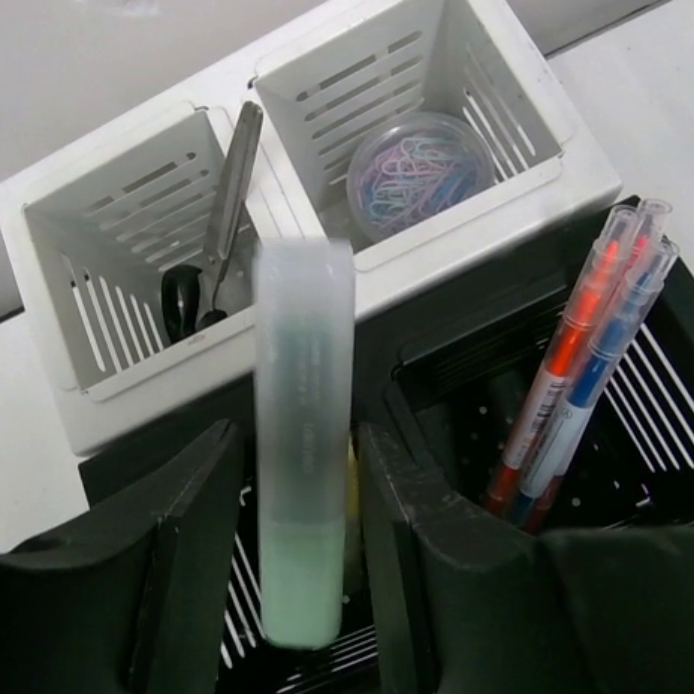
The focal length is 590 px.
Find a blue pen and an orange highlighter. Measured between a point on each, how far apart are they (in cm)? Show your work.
Blue pen: pixel (640, 284), depth ≈ 14.9 cm
Orange highlighter: pixel (607, 260), depth ≈ 15.1 cm
Difference in the image plane ≈ 1.0 cm
Depth difference = 15.1 - 14.9 = 0.2 cm
Straight-line distance = sqrt(difference in the image plane^2 + depth difference^2) = sqrt(1.0^2 + 0.2^2) = 1.0 cm
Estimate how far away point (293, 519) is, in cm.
13.5
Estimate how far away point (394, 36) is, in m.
0.20
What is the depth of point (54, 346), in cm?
19.3
